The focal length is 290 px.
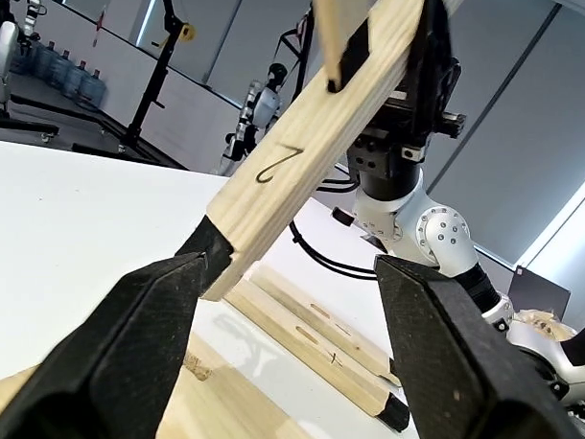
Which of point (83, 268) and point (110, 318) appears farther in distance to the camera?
point (83, 268)

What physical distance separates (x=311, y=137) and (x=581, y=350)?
34.9 cm

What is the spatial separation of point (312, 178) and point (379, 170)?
0.364 feet

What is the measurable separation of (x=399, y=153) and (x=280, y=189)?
0.129 meters

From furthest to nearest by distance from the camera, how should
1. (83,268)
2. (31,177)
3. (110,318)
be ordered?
(31,177) > (83,268) > (110,318)

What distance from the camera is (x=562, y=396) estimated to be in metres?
0.267

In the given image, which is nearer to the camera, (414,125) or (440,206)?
(414,125)

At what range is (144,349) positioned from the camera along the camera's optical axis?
0.202 ft

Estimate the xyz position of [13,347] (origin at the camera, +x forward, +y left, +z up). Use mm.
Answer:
(183, 179, -82)

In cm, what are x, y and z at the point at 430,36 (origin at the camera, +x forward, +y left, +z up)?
(15.6, -7.1, 9.4)

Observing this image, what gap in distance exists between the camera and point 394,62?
154mm

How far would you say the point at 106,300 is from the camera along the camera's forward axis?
0.062 metres

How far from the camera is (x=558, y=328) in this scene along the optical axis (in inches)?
28.40

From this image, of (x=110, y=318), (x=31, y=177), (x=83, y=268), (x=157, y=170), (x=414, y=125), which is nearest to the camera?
(x=110, y=318)

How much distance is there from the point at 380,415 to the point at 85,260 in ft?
1.109

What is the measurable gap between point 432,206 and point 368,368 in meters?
0.229

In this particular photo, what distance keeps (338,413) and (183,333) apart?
0.854 ft

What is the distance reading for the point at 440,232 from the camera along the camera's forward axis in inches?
10.97

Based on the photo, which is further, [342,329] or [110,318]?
[342,329]

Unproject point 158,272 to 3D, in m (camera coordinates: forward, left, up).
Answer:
(0.074, 0.034, -0.014)

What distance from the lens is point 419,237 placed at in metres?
0.280

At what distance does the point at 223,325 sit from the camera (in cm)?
30.5

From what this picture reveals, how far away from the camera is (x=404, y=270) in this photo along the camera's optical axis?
0.260ft
